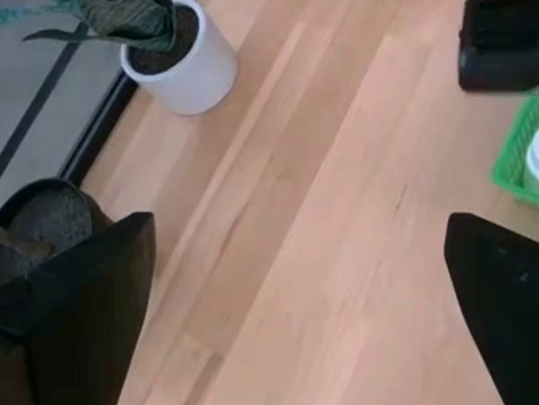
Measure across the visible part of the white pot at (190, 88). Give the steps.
Actual span ≈ 8.8 cm
Opposite edges: (150, 93), (216, 29)
Span in the image = √((216 − 150)² + (93 − 29)²) = 92 px
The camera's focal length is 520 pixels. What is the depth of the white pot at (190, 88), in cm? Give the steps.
Depth = focal length × actual span ÷ span in the image = 520 × 8.8 ÷ 92 = 49.7 cm
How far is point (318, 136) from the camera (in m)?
0.454
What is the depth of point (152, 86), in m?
0.484
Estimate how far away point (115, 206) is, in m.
0.516
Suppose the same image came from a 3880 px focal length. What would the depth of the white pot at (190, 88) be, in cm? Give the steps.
Depth = focal length × actual span ÷ span in the image = 3880 × 8.8 ÷ 92 = 371.1 cm
